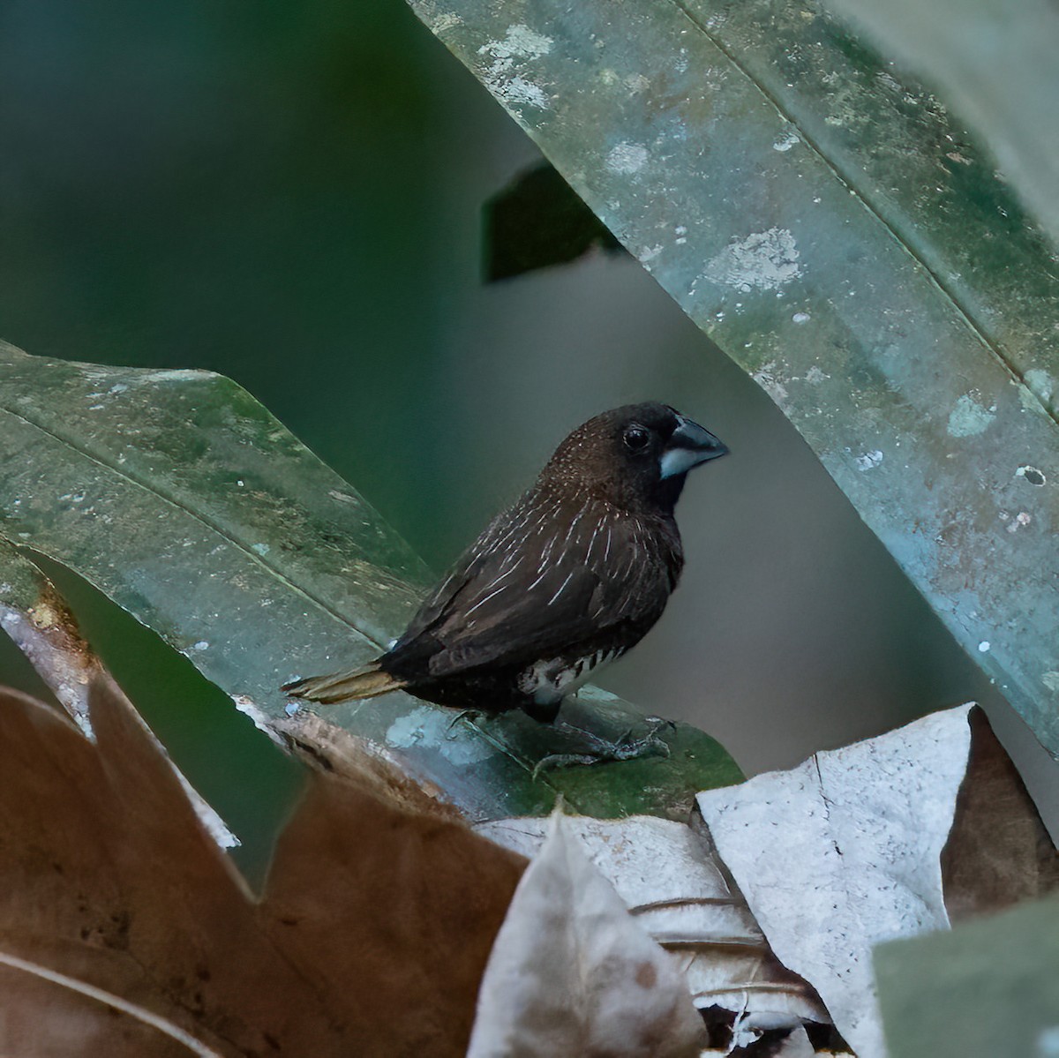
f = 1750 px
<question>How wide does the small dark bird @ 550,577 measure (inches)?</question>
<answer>1.6 inches</answer>
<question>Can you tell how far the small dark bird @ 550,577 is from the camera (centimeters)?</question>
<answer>36.2 centimeters</answer>
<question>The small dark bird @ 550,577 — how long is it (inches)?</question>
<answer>3.9 inches</answer>
